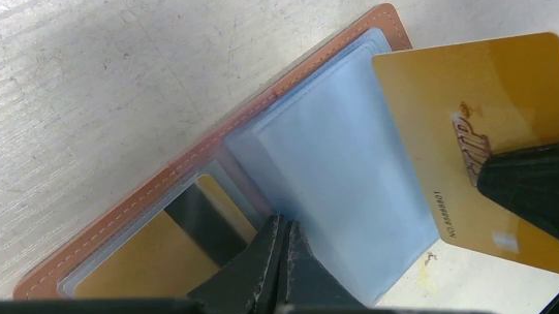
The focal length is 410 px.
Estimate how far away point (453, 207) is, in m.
0.150
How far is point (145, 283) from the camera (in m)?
0.131
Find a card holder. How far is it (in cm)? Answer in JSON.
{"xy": [51, 280], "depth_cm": 12.1}
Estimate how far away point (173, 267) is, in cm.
13.4
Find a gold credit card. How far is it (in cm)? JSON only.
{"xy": [467, 102], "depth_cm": 11.4}
